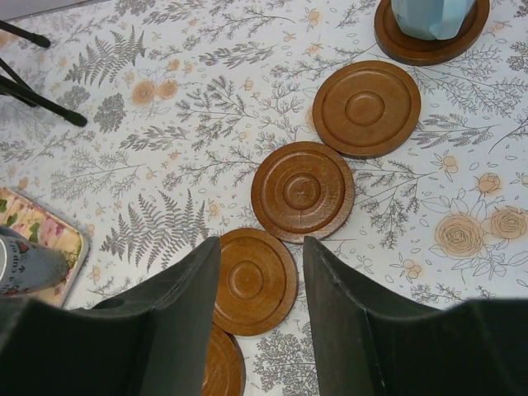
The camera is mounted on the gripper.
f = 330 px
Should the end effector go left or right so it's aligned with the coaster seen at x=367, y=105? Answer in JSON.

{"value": "right"}

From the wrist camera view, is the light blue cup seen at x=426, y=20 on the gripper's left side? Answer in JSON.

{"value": false}

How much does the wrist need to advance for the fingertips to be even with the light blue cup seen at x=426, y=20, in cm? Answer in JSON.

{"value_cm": 23.9}

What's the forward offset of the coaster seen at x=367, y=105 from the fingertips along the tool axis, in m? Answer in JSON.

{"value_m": 0.217}

